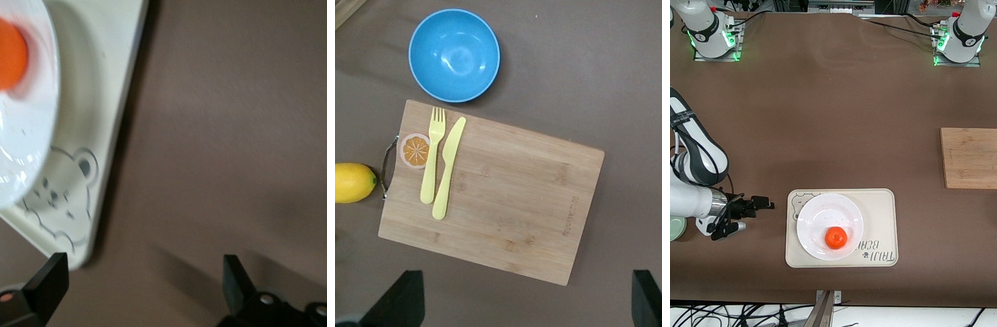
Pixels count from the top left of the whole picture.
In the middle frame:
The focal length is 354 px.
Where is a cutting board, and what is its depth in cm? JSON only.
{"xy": [521, 203], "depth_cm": 57.9}
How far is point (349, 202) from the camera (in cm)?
56.0
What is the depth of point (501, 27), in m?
0.565
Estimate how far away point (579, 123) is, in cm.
57.9
